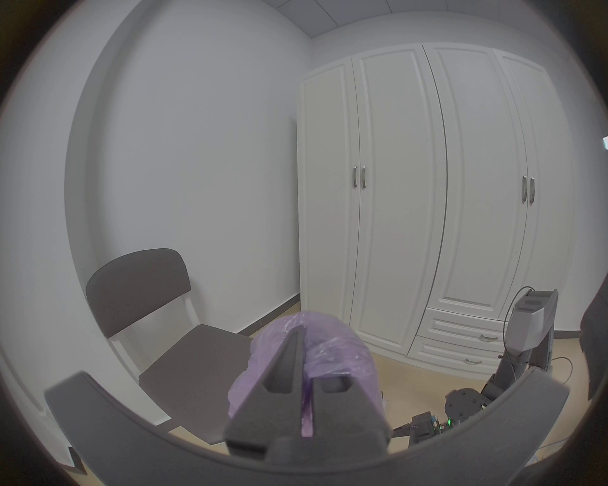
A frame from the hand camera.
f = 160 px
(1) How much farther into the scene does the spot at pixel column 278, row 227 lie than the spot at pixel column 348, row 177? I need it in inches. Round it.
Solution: About 17 in.
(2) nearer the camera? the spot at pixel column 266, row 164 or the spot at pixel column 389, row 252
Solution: The spot at pixel column 389, row 252.
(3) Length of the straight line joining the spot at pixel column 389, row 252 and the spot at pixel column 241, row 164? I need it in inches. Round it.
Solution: About 38 in.
